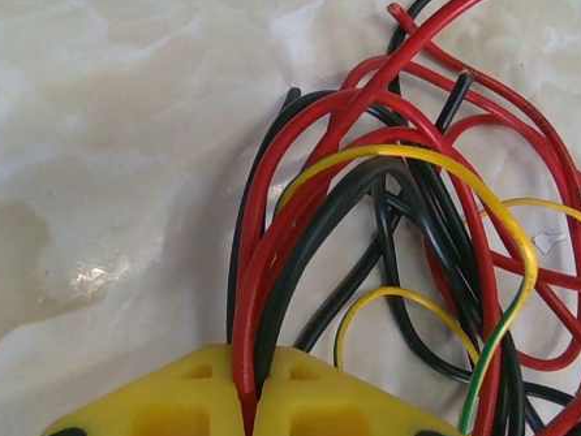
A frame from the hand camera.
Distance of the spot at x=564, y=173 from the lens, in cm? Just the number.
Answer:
16.4
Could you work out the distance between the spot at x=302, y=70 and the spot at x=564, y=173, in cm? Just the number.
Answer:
9.1
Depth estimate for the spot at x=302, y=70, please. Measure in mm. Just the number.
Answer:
129
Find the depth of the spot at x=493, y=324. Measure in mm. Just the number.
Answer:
123
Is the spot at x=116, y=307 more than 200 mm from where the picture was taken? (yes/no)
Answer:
no
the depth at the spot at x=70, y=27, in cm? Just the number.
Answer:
10.0
